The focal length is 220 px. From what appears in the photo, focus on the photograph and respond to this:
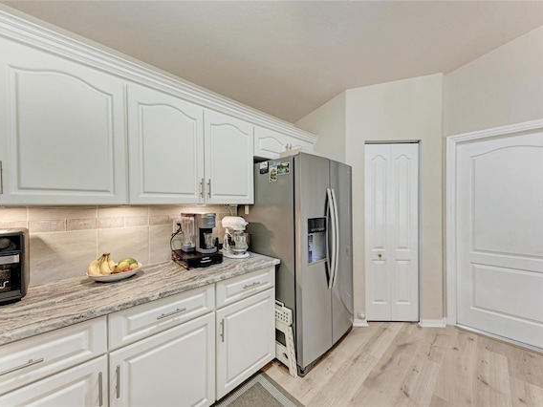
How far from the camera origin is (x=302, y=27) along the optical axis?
65.0 inches

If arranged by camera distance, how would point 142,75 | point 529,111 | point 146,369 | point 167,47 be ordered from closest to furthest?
point 146,369 < point 142,75 < point 167,47 < point 529,111

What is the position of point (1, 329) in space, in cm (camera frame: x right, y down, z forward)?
(-104, 49, 84)

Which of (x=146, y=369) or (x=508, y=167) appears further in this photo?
(x=508, y=167)

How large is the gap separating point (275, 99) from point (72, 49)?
187 centimetres

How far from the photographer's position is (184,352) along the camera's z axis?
1335 mm

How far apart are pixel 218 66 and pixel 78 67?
3.53 feet

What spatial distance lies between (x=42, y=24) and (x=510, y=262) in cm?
425

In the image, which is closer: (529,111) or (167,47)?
(167,47)

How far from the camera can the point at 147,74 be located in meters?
1.46

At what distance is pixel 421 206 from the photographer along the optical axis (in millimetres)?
2513

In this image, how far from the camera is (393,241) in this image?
256 centimetres

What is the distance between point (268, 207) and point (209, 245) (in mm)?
607

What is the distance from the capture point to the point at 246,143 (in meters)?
2.06

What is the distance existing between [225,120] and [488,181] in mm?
2691

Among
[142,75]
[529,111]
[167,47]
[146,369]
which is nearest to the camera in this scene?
[146,369]

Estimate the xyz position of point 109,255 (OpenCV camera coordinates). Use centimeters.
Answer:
(-106, 34, 144)

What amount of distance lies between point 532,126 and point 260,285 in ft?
9.16

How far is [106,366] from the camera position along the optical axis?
1063 mm

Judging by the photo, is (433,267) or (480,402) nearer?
(480,402)

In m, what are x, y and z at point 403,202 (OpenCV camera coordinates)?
(1.54, -0.02, 2.56)

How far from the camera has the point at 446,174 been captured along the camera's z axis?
2448 mm

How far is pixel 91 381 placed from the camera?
102 cm
